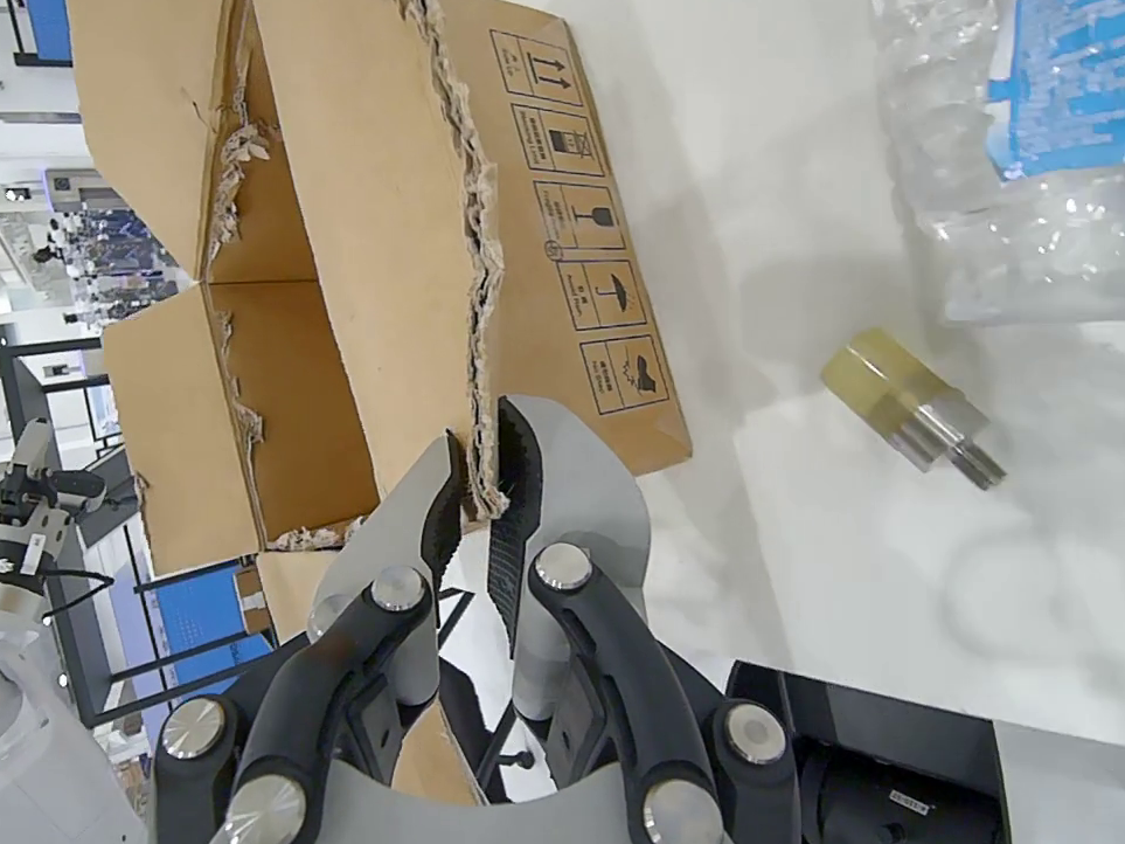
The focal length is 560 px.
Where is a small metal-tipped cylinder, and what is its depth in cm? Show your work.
Position in the image: (905, 419)
Endpoints: (839, 349), (1001, 479)
Apparent size = √((1001 - 839)² + (479 - 349)²) = 208 px
Real size ≈ 6.2 cm
Distance from the camera = focal length × real size / apparent size = 560 × 6.2 / 208 = 16.7 cm
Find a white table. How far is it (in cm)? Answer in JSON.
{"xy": [778, 218], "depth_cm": 21.3}
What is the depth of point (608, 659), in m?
0.076
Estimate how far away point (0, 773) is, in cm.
44.2
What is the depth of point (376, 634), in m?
0.081
